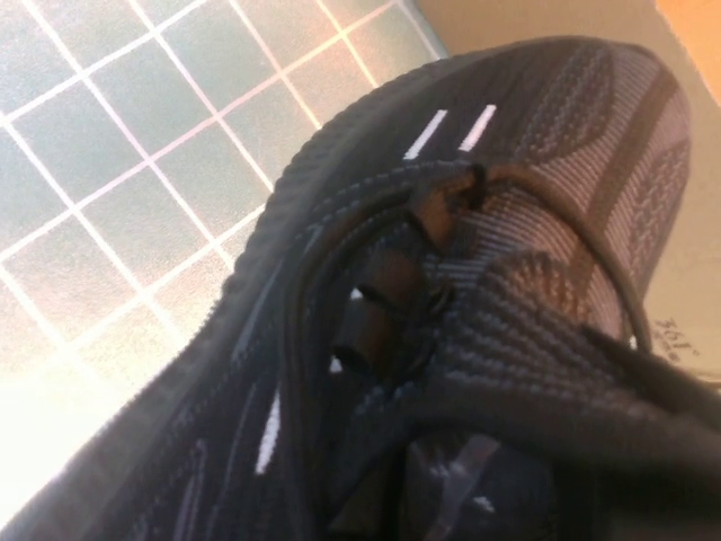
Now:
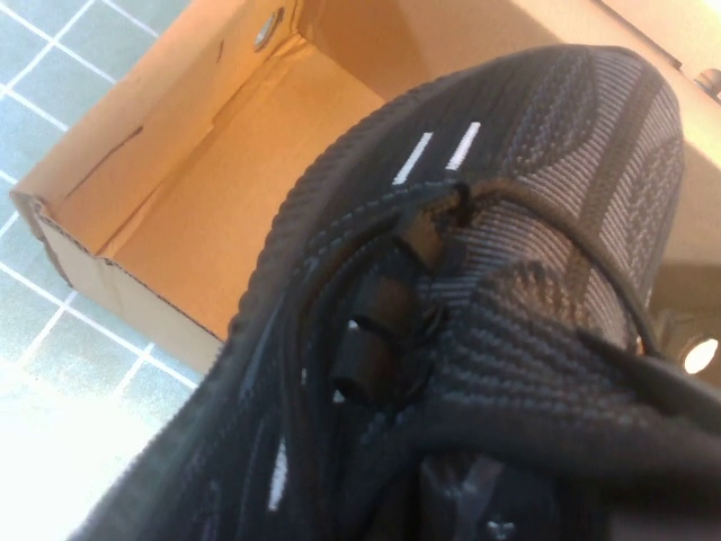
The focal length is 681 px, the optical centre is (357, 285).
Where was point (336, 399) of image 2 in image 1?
moved
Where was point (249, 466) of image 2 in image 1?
moved
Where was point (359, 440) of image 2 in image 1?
moved
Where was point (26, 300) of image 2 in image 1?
out of view
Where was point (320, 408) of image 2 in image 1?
moved
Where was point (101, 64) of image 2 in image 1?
out of view
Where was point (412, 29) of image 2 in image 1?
out of view
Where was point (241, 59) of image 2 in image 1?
out of view
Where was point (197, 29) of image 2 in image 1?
out of view
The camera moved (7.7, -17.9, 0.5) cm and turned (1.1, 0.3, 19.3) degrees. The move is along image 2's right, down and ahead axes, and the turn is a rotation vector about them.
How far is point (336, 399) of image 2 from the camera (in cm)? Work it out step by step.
In image 1: it moved, so can't triangulate
Depth by eye ≈ 11.2 cm
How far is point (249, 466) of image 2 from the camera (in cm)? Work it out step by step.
In image 1: it moved, so can't triangulate
Depth by eye ≈ 10.4 cm
